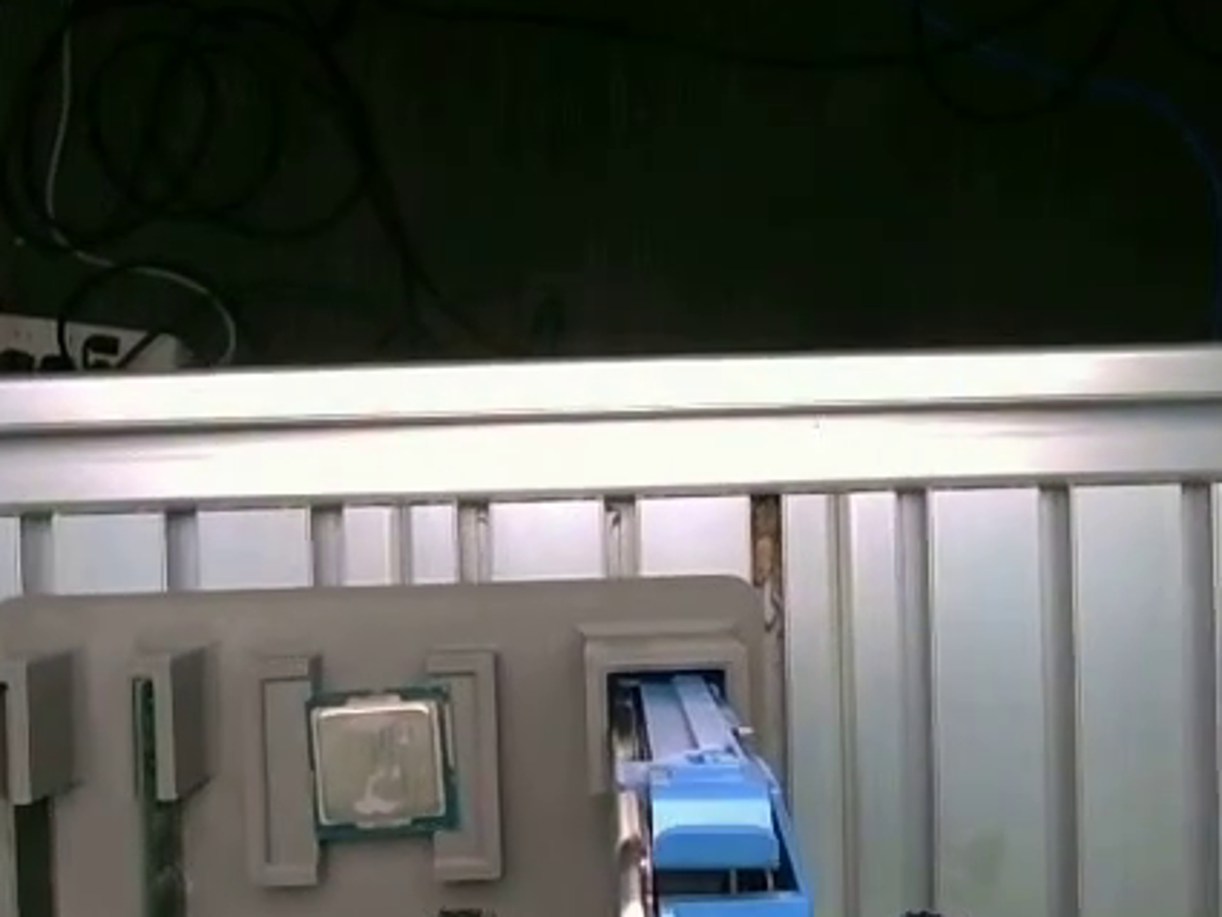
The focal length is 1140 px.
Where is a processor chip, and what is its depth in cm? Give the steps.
Pixel: (383, 780)
Endpoints: (377, 694), (386, 831)
Size in pixels = √((386 - 377)² + (831 - 694)²) = 137 px
True size ≈ 3.5 cm
Depth = focal length × true size / size in pixels = 1140 × 3.5 / 137 = 29.1 cm
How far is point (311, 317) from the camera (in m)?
1.127
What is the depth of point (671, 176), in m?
1.131
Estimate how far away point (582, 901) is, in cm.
30.0
